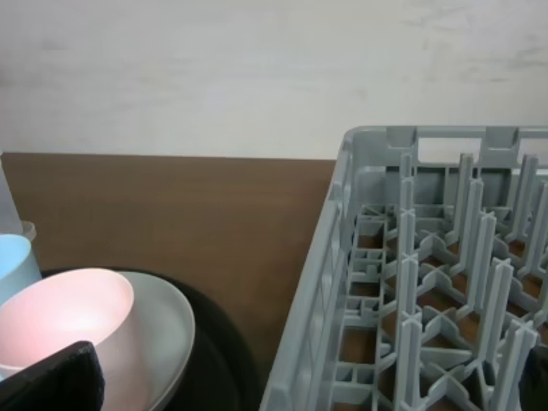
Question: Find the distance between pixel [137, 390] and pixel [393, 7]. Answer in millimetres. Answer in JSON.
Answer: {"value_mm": 489}

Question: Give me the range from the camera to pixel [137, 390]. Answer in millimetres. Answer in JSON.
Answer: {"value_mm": 264}

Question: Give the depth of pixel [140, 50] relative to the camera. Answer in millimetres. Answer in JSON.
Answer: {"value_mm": 641}

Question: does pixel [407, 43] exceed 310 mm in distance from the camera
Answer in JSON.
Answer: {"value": true}

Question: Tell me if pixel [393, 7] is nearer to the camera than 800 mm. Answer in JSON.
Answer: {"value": true}

